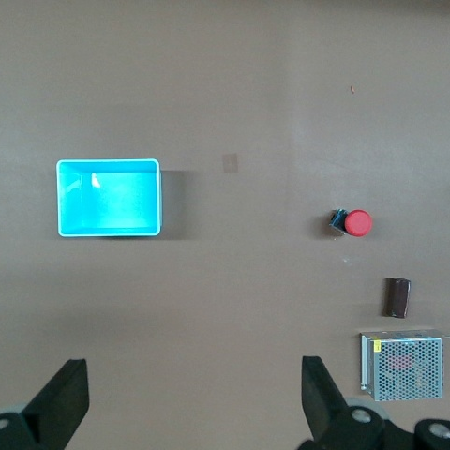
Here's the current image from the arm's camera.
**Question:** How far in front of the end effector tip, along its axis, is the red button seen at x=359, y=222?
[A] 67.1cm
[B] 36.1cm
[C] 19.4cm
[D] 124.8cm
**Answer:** B

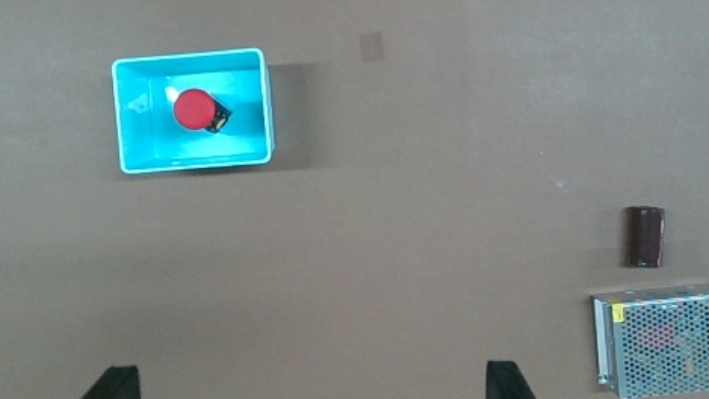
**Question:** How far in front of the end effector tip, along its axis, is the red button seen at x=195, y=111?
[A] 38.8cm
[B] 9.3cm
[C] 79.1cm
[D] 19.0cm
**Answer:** A

